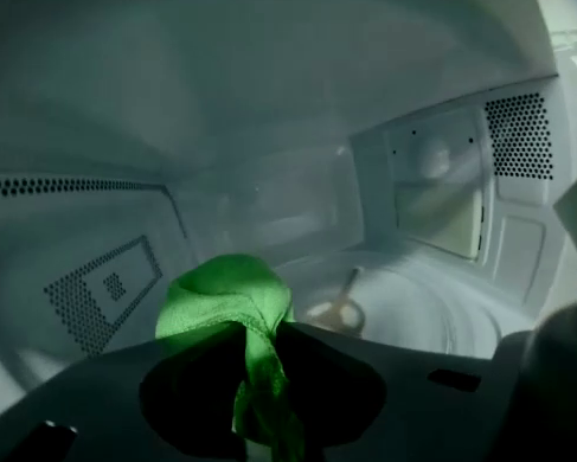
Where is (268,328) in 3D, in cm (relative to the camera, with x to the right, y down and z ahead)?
(-1.0, 5.5, 9.3)

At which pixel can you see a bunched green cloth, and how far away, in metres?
[228, 297], 0.093 metres

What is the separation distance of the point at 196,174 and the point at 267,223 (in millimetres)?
124

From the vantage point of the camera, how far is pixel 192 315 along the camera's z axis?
0.086m

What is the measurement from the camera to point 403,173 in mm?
195

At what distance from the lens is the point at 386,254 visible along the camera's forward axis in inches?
10.05

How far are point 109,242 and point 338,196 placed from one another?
11.58 inches

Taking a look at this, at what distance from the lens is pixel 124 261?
0.119 meters

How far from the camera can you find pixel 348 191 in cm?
28.3

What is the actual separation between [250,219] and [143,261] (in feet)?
0.497

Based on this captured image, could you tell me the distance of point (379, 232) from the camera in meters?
0.264

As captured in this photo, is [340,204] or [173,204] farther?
[340,204]

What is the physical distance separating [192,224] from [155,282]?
9.8cm

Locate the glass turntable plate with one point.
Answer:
[415,310]

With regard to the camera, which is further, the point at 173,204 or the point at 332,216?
the point at 332,216

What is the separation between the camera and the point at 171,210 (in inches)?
8.03

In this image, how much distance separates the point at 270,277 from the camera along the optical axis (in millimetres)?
105

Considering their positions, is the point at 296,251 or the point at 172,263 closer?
the point at 172,263

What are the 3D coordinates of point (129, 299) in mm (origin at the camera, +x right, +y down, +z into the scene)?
(-134, 60, 112)
